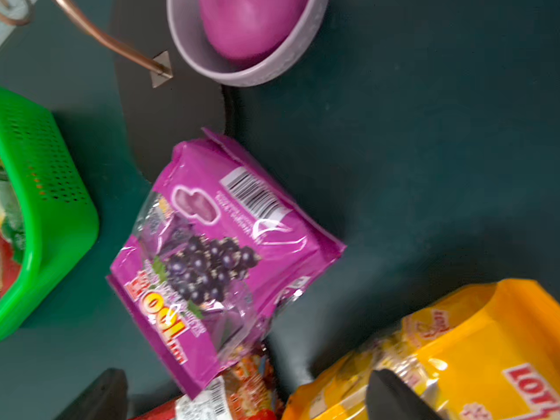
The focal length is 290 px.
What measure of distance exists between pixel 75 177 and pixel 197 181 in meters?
0.22

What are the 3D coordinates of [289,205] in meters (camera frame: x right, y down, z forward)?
(0.005, -0.002, 0.197)

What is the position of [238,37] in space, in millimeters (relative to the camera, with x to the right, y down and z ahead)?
(-30, -110, 205)

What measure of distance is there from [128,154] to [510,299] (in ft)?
1.13

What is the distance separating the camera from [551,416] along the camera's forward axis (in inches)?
6.05

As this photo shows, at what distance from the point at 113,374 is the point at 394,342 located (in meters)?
0.16

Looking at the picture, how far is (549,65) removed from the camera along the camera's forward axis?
0.21 meters

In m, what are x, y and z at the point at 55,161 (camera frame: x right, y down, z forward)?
(-0.255, -0.052, 0.301)

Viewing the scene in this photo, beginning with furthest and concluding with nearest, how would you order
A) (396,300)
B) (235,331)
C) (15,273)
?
1. (15,273)
2. (396,300)
3. (235,331)

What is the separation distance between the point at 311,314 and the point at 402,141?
142 millimetres

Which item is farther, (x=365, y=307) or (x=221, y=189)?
(x=365, y=307)

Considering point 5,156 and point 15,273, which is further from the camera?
point 15,273

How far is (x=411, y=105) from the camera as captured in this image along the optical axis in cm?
23.0

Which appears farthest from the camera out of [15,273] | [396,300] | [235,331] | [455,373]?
[15,273]

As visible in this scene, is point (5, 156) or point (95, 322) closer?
point (5, 156)

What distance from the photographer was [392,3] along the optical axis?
23.3 cm

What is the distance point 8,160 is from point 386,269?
342 mm

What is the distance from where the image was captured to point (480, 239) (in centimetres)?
21.6

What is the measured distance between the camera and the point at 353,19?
0.24 metres

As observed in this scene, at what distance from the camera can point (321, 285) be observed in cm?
24.8

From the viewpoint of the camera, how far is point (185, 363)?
218 millimetres

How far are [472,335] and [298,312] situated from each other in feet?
0.40

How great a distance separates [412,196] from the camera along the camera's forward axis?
9.01 inches
